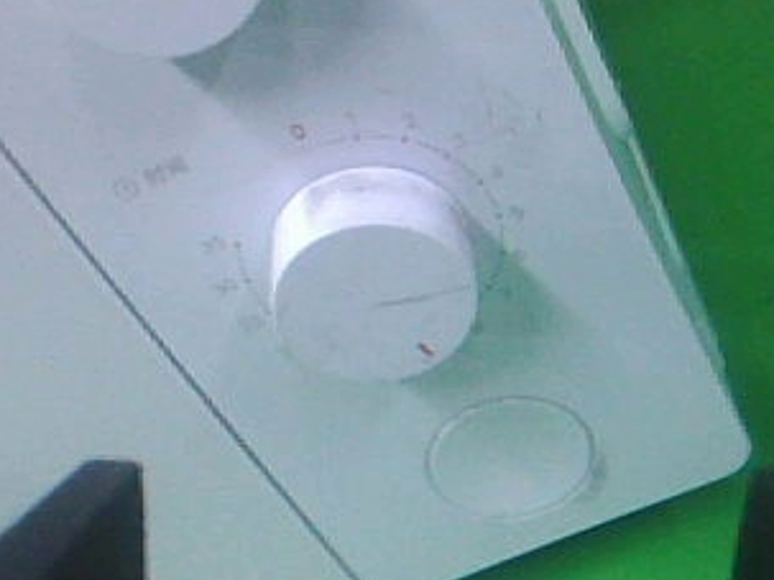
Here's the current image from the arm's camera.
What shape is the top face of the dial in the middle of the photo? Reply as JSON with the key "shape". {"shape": "round"}
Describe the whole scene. A pale appliance control panel sits at an angle in front of a bright green background. A white knob with faint markings around it is in the middle, and part of another knob shows at the top. The picture is a little blurry, and dark shapes stick in at the lower corners.
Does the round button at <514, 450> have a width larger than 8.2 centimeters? no
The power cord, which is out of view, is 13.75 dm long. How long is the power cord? 13.75 dm
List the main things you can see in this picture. A white appliance panel with dials and a flat oval outline, a green surface, and dark gripper parts at the bottom corners.
